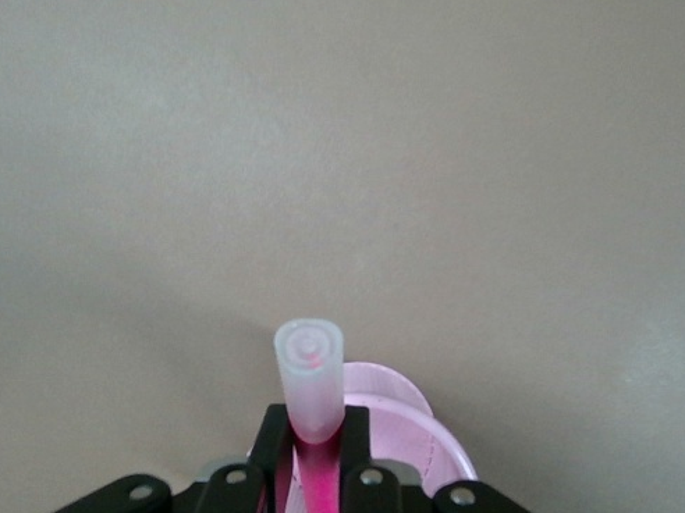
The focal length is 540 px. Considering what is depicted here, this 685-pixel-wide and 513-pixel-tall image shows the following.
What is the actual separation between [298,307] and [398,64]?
0.14 meters

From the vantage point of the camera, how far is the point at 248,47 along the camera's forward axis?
11.63 inches

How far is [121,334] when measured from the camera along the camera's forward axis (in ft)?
0.95

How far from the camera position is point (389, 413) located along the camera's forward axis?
21.7 cm

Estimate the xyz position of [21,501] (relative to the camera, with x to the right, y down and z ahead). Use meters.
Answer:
(-0.171, 0.131, 0.287)

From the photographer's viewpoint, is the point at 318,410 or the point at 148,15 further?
the point at 148,15

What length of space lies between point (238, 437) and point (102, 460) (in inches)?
2.93

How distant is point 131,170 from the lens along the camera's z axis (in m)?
0.29

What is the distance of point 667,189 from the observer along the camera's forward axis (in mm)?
284

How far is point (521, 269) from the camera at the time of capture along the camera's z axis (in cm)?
28.4

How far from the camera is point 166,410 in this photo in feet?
0.94

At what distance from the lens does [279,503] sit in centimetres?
13.5

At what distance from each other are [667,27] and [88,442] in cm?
38.4

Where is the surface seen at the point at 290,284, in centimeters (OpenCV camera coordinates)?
(-2.8, 1.5, 28.8)

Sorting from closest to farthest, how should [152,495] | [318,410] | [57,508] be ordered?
[152,495]
[318,410]
[57,508]

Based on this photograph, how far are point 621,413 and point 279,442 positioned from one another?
217mm

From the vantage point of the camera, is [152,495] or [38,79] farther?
[38,79]

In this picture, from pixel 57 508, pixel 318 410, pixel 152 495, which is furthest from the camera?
pixel 57 508

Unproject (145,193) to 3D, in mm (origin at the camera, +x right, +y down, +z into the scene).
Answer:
(-107, -34, 293)

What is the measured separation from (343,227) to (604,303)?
0.473 ft

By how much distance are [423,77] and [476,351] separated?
5.90 inches

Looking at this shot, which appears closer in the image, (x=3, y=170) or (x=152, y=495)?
(x=152, y=495)

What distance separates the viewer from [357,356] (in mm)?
285
